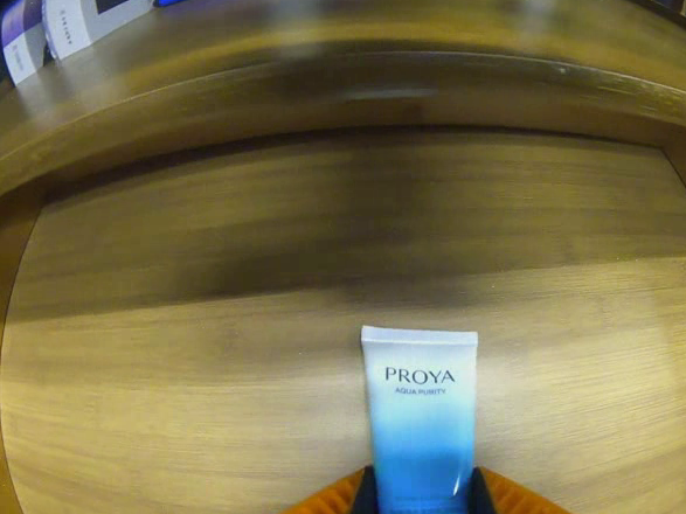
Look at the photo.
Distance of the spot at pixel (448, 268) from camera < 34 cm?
Yes
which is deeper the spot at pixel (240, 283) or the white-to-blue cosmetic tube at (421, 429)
spot at pixel (240, 283)
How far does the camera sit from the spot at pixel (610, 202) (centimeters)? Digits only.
17.8
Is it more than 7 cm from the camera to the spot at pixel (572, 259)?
Yes
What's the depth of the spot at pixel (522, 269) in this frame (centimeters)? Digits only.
16.5
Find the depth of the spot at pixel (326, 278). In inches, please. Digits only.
6.8
